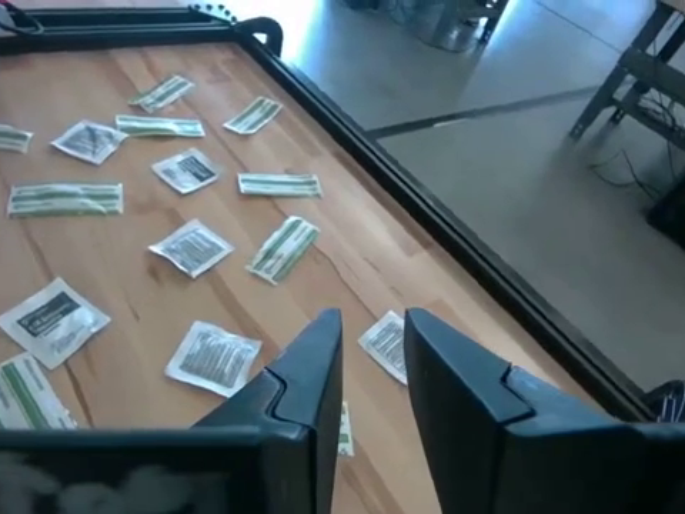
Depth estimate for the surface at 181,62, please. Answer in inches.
About 24.2 in
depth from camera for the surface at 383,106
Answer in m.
About 2.506 m
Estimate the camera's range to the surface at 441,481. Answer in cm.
About 8.4 cm
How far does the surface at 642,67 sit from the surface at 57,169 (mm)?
About 2896 mm
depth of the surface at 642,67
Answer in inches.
About 96.4 in
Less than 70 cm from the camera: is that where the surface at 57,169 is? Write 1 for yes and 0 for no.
1
